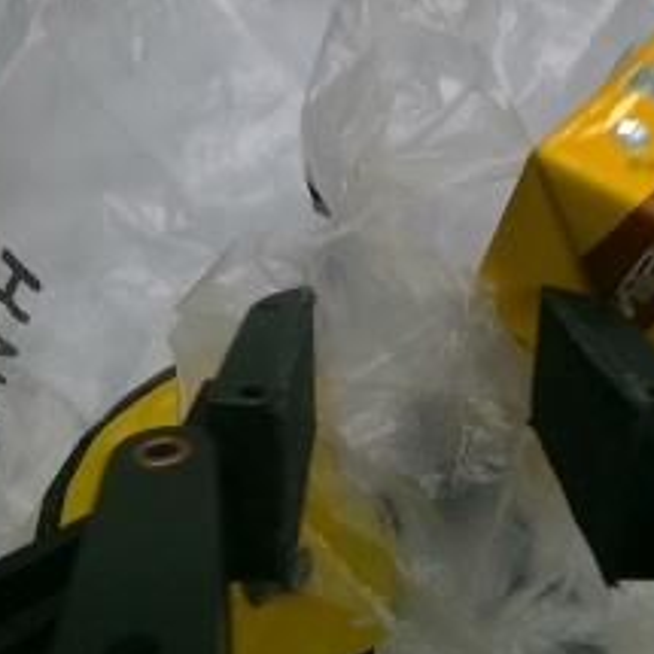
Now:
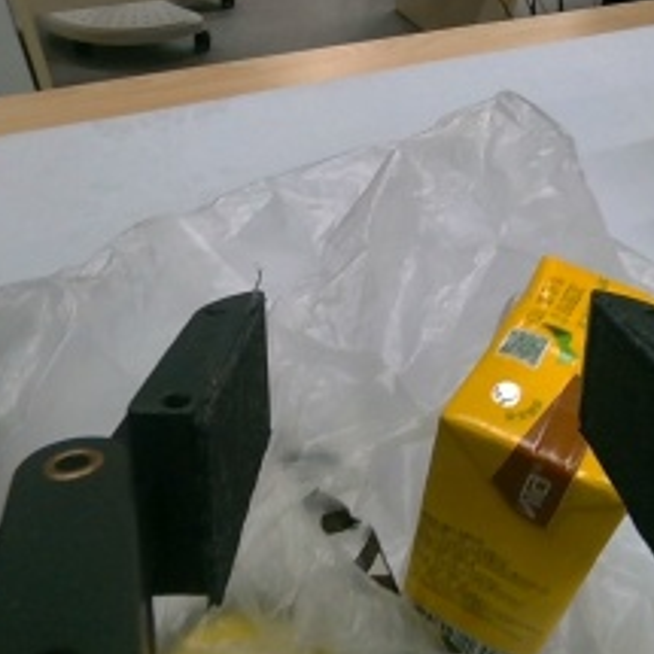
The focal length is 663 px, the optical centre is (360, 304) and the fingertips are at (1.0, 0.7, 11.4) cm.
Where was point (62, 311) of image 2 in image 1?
[23, 9]
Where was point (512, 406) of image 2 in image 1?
[640, 152]
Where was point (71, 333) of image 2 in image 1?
[34, 37]
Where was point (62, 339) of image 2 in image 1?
[22, 43]
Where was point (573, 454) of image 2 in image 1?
out of view
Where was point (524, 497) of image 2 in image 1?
[627, 286]
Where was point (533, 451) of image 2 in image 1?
out of view
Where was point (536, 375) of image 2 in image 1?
out of view
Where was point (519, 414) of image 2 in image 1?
[648, 165]
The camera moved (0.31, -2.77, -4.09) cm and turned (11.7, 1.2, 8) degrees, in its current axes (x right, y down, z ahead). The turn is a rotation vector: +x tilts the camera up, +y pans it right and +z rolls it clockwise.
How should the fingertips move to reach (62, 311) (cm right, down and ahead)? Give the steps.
Match in image 1: (23, 9)
Lens distortion: small
Corrected for the turn = (23, 9) rotated by (-11.7, -1.2, -8) degrees = (-1, 204)
Shift in y = 204 - 311 = -107 px
Pixels from centre = 204 - 304 = -100 px
Depth = (focal length × move down - pixels from centre × move ahead) / shift = (663 × (-2.77) - (-100) × (-4.09)) / (-107) = (-1836.51 - 409) / (-107) = -2245.51 / (-107) = 21.0 cm
Right of the camera = (x - centre x) × depth / focal length = (62 - 360) × 21.0 / 663 = -9.4 cm
Down from the camera = (y - centre y) × depth / focal length = (311 - 304) × 21.0 / 663 = 0.2 cm
From the fingertips = (right, down, depth) - fingertips = (-9.4, 0.2, 21.0) - (1.0, 0.7, 11.4) = (-10.4, -0.5, 9.6) cm
Between the fingers? no
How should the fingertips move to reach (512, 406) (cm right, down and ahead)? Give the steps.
Match in image 1: (640, 152)
Lens distortion: small
Corrected for the turn = (640, 152) rotated by (-11.7, -1.2, -8) degrees = (602, 255)
Shift in y = 255 - 406 = -151 px
Pixels from centre = 255 - 304 = -49 px
Depth = (focal length × move down - pixels from centre × move ahead) / shift = (663 × (-2.77) - (-49) × (-4.09)) / (-151) = (-1836.51 - 200.41) / (-151) = -2036.92 / (-151) = 13.5 cm
Right of the camera = (x - centre x) × depth / focal length = (512 - 360) × 13.5 / 663 = 3.1 cm
Down from the camera = (y - centre y) × depth / focal length = (406 - 304) × 13.5 / 663 = 2.1 cm
From the fingertips = (right, down, depth) - fingertips = (3.1, 2.1, 13.5) - (1.0, 0.7, 11.4) = (2.1, 1.4, 2.1) cm
Between the fingers? no
